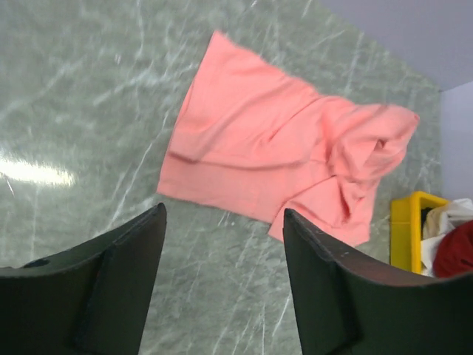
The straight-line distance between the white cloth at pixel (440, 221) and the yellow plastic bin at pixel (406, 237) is 66 mm.
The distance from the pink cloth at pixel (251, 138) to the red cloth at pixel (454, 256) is 411 mm.
